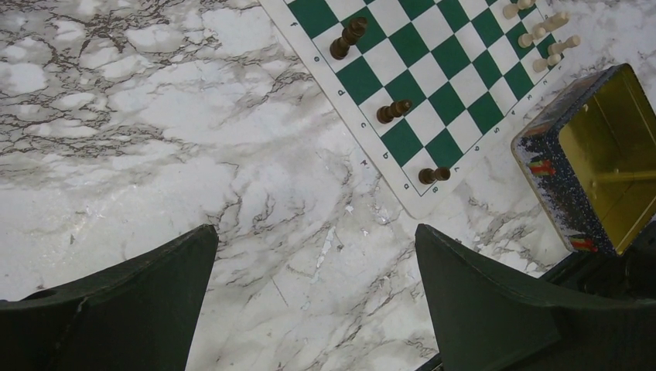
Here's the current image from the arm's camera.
How far from the camera would you say the point at column 298, row 246 is, in mm?
Answer:
295
Measure how far the point at column 507, row 108 and the point at column 298, row 246 are from each other. [mm]
Answer:
293
Looking at this photo, what's the depth of the point at column 627, row 352, in mm?
Answer:
48
What's the length of the vector from the point at column 400, row 69 to the point at column 189, row 261, in mm?
Answer:
293
If I'm looking through this camera, how far away is the point at column 121, row 126, in mm?
Answer:
251
Do you think the point at column 189, row 261 or the point at column 507, row 108 is closer to the camera?
Answer:
point at column 189, row 261
Quick one: depth of the point at column 400, row 69, in mm?
Answer:
342
